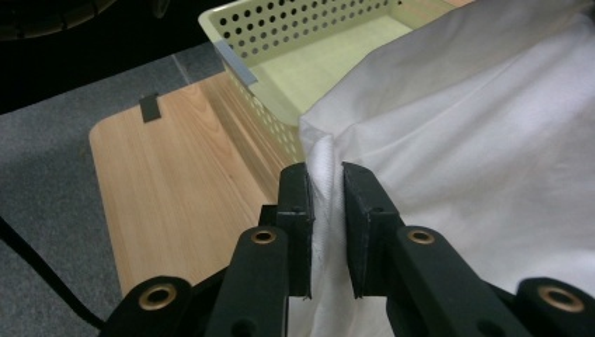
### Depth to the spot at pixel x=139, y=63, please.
49.9 in

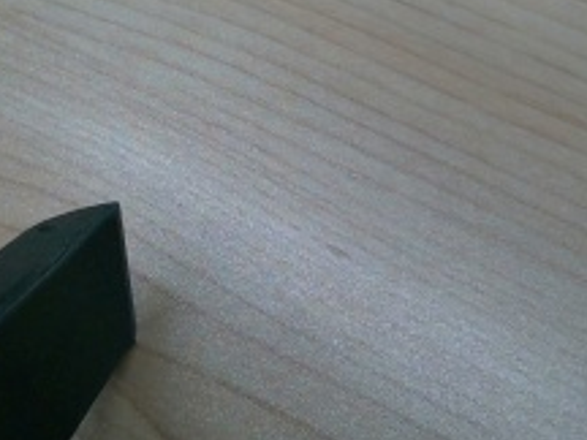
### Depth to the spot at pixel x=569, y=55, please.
4.5 in

